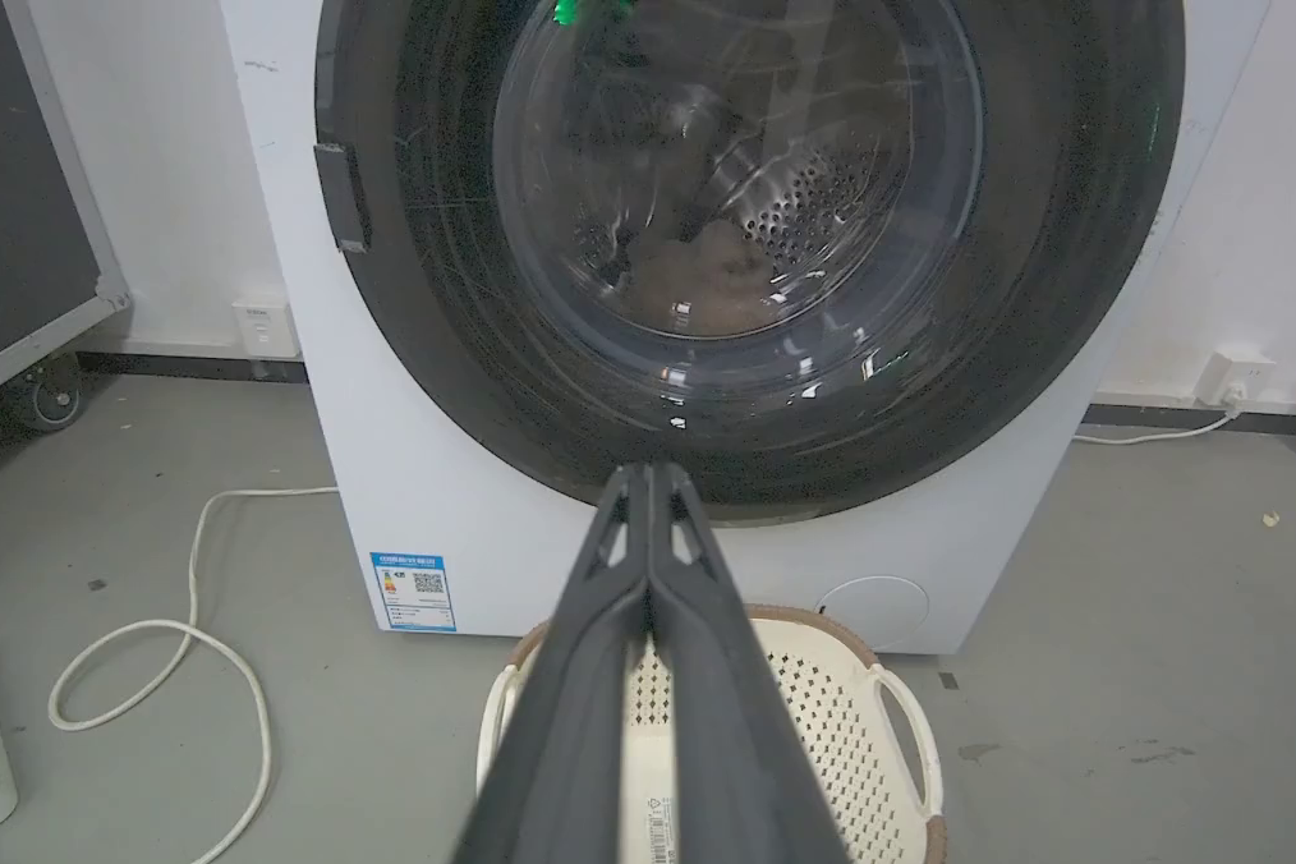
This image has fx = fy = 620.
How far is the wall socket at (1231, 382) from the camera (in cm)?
100.8
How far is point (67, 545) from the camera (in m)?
0.73
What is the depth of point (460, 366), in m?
0.43
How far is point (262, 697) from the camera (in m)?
0.59
